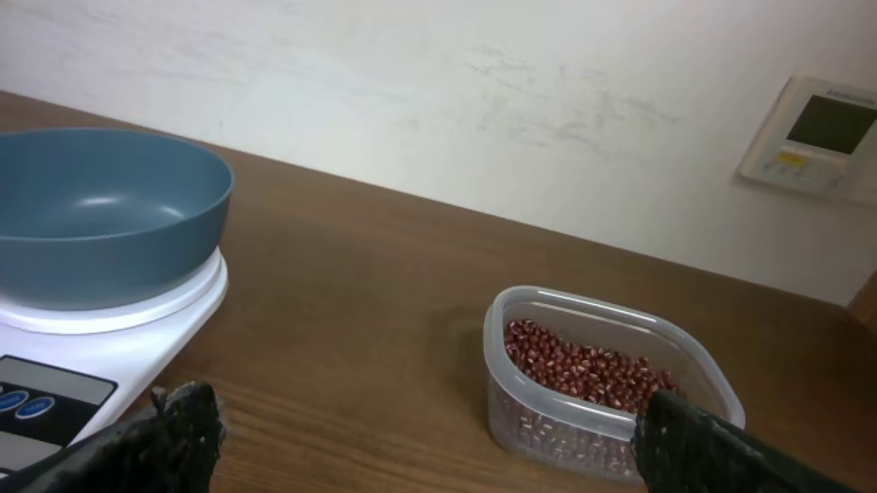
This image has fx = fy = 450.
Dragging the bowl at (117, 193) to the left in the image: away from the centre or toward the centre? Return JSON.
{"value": "away from the centre"}

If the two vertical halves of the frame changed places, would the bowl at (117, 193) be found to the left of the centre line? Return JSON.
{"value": "no"}

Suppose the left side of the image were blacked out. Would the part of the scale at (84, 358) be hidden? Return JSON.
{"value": "yes"}

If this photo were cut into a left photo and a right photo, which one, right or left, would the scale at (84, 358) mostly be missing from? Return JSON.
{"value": "right"}

